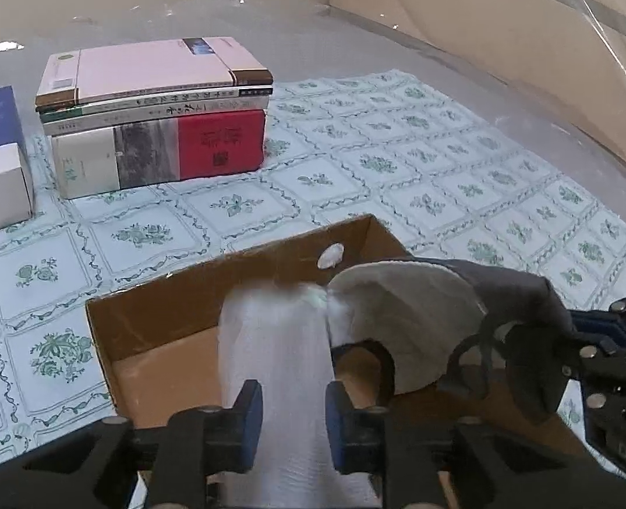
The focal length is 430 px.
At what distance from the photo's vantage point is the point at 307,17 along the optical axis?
47.68 inches

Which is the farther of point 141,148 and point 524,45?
point 524,45

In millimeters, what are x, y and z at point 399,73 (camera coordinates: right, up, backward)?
(185, 390, -864)

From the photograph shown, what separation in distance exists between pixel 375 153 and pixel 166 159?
0.27 meters

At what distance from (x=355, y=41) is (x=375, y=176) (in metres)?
0.73

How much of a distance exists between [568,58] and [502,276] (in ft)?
3.45

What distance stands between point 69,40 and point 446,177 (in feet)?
2.82

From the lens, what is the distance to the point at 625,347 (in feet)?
0.45

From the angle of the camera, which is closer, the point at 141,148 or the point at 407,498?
the point at 407,498

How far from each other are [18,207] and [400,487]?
0.40 m

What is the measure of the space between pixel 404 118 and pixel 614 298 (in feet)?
1.39

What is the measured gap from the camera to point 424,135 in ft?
2.11

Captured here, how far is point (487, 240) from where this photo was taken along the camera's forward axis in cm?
46.2

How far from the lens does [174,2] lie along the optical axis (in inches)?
42.17

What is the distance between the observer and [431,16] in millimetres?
1151

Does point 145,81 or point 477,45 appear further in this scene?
point 477,45

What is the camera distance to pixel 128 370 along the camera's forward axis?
0.26 m

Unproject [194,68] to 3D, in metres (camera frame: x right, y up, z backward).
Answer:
(-0.121, 0.196, -0.413)

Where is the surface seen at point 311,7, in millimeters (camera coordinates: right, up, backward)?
(3, 859, -1334)

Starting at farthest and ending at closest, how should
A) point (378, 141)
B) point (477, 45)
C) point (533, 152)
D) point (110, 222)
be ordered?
point (477, 45) → point (533, 152) → point (378, 141) → point (110, 222)

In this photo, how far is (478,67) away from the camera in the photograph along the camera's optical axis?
1083mm

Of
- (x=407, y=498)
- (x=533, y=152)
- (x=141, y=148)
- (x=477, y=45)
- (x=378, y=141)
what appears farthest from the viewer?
(x=477, y=45)

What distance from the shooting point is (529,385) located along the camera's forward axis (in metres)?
0.17
